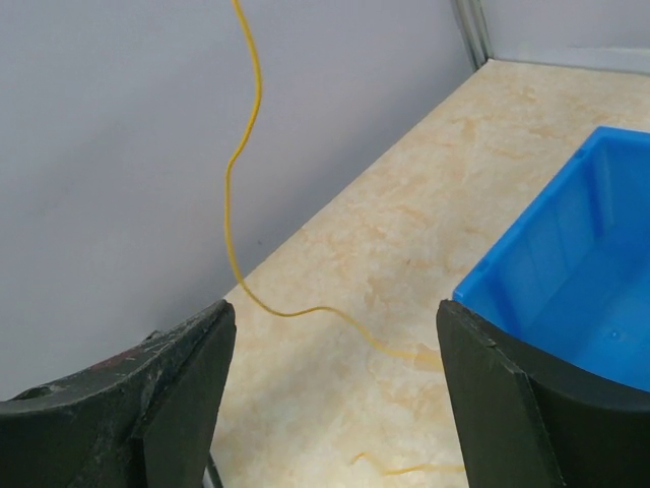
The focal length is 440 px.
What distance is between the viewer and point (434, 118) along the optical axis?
708 mm

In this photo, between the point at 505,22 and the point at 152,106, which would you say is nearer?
the point at 152,106

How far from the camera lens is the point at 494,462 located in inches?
3.72

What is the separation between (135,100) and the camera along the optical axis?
22.29 inches

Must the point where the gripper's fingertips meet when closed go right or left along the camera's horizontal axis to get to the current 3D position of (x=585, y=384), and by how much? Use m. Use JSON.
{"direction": "right", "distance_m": 0.042}

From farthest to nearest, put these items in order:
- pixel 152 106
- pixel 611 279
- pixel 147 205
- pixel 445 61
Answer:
pixel 445 61 > pixel 147 205 > pixel 152 106 > pixel 611 279

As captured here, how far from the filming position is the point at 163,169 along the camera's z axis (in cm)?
61.4

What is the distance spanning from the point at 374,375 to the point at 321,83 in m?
0.442

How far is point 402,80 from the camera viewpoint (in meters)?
0.737

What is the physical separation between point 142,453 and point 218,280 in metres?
0.652

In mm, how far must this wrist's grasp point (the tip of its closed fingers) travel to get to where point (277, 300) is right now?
468

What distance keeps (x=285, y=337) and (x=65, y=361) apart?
349 mm

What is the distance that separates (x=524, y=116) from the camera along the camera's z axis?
60.3 centimetres

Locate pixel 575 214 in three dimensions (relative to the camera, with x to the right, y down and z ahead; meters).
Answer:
(0.223, -0.027, 0.378)

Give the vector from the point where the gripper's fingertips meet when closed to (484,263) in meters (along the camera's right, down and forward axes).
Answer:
(0.121, -0.006, 0.189)

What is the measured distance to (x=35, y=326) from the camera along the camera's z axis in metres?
0.617

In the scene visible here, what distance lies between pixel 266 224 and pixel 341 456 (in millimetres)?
401

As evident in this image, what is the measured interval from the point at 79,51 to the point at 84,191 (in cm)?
16.8

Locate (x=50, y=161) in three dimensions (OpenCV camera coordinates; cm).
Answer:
(-33.3, -10.1, 55.0)

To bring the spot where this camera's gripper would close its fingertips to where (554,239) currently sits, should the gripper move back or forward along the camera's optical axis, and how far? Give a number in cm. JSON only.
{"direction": "forward", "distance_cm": 22.3}

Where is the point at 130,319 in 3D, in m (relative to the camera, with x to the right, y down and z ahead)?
(-0.293, 0.114, 0.677)

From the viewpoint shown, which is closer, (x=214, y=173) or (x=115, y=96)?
(x=115, y=96)

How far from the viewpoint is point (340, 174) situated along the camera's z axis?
0.749 meters

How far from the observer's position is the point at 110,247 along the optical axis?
0.623m

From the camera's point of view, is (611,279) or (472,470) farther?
(611,279)

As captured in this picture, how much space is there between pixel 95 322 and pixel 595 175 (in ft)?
2.172

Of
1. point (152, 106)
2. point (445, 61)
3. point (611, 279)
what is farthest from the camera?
point (445, 61)
